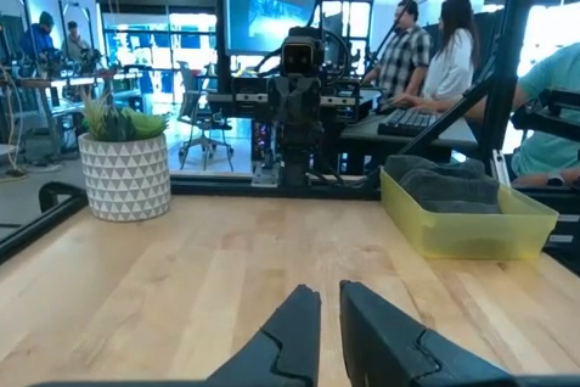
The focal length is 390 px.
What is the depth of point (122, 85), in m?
4.506
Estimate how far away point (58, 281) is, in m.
0.448
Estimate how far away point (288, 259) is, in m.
0.515
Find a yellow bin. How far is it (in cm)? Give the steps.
Location: (446, 235)
Edge pixels: (387, 212), (550, 232)
Span in the image = √((550 - 387)² + (232 - 212)²) = 164 px
Actual span ≈ 23.2 cm
Distance = focal length × actual span / span in the image = 390 × 23.2 / 164 = 55.2 cm
